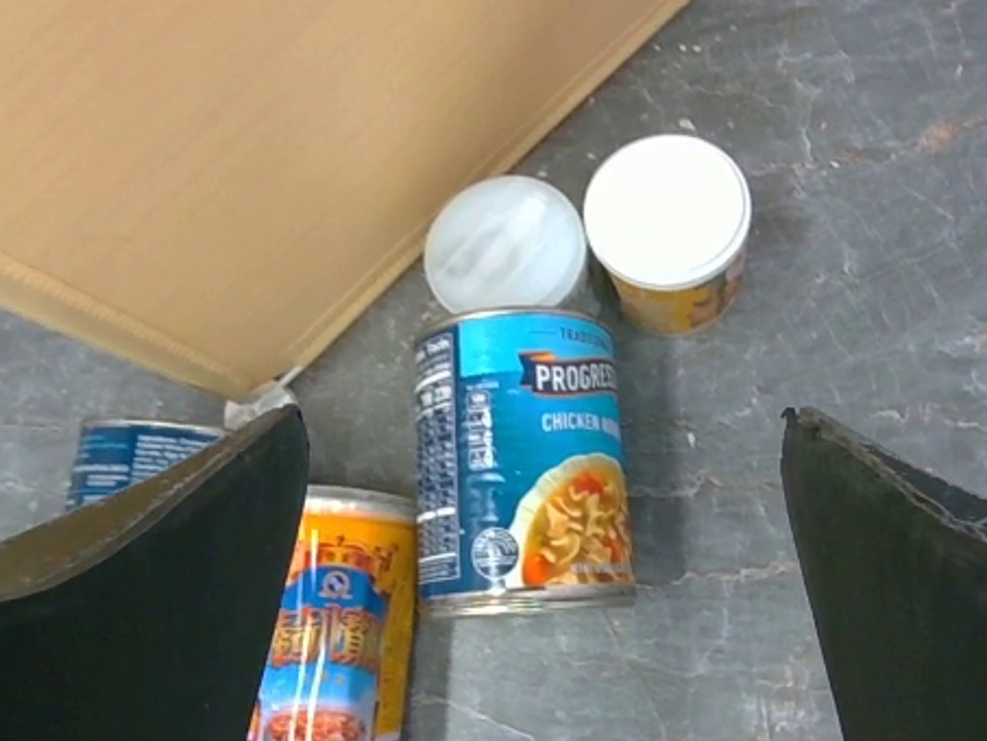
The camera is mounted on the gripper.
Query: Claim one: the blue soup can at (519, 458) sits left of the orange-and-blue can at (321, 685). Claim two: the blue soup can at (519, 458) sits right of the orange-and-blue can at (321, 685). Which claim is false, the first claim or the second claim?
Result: the first claim
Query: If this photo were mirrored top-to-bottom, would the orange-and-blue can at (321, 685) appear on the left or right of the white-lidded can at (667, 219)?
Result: left
